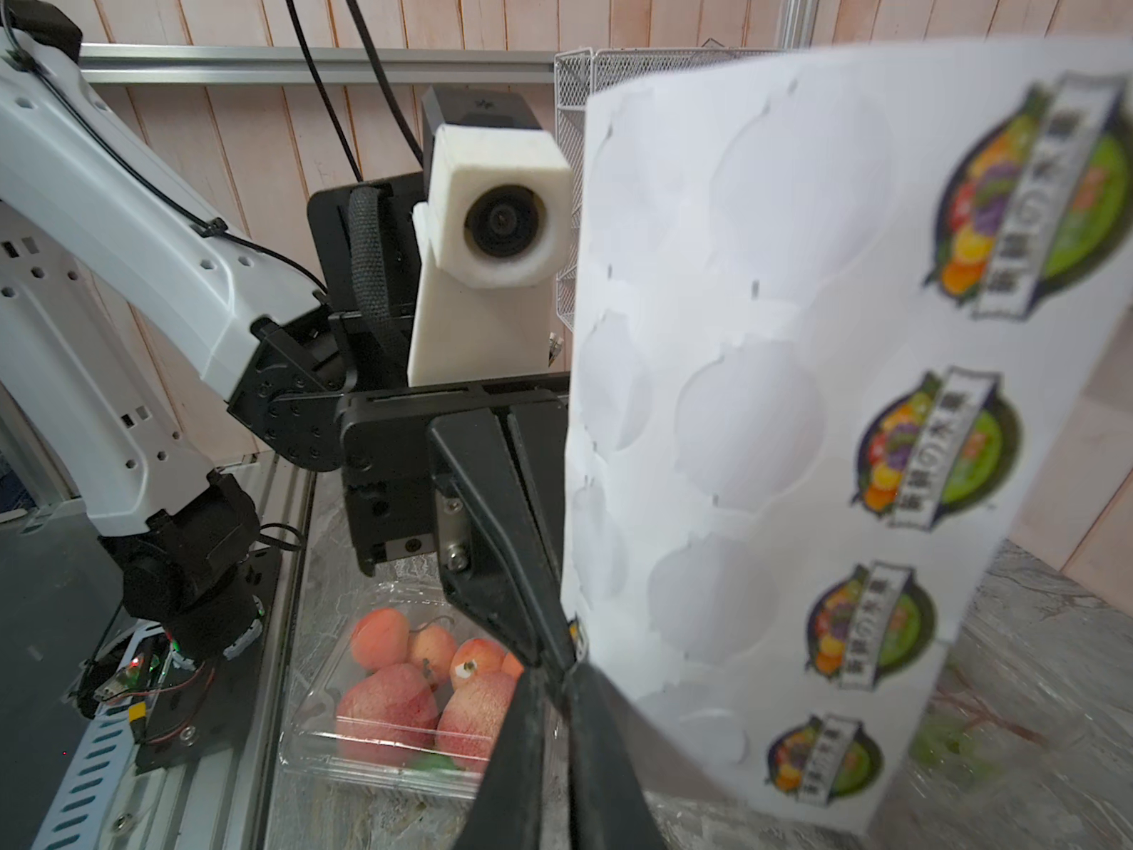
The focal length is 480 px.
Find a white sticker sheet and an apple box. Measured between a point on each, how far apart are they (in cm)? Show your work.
White sticker sheet: at (792, 371), depth ≈ 5.8 cm
Apple box: at (407, 696), depth ≈ 32.0 cm
Gap across the image ≈ 22.0 cm
Depth gap = 32.0 − 5.8 = 26.2 cm
Total distance = √(gap across the image² + depth gap²) = √(22.0² + 26.2²) = 34.2 cm
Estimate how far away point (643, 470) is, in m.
0.071
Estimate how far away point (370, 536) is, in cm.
16.6
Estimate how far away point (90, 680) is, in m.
0.401
